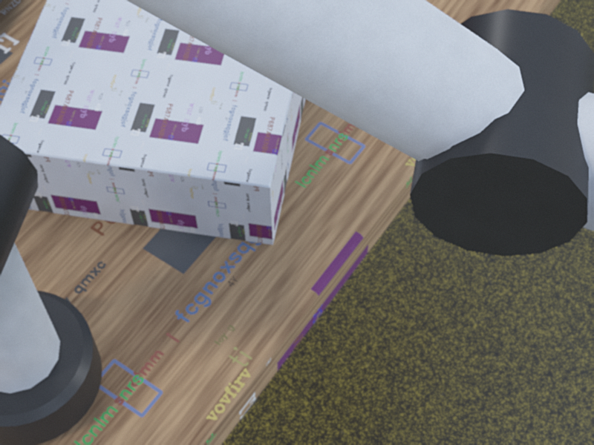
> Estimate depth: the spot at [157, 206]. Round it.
55 cm
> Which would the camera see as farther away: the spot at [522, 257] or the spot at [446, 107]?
the spot at [522, 257]
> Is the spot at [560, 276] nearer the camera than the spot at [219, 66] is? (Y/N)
N
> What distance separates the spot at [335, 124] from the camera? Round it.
61 cm
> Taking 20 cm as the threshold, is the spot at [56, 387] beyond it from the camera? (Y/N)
Y
